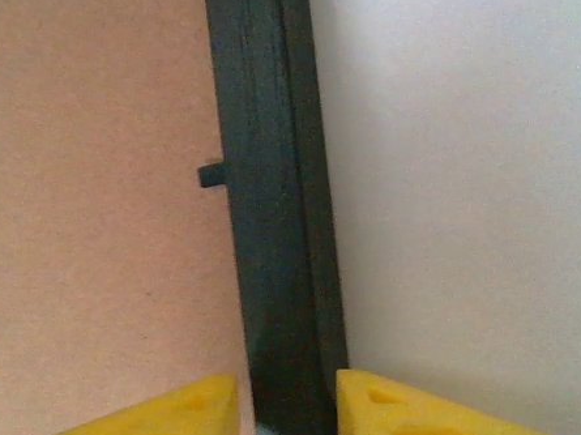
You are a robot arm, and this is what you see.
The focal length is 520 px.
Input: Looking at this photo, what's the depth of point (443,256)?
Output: Roughly 9.5 cm.
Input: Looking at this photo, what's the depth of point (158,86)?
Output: Roughly 11.3 cm.
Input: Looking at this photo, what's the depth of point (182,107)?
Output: Roughly 11.1 cm.
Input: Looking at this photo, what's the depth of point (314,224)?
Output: Roughly 8.9 cm.
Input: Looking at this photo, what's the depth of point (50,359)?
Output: Roughly 13.5 cm.
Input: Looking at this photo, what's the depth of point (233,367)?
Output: Roughly 11.2 cm.
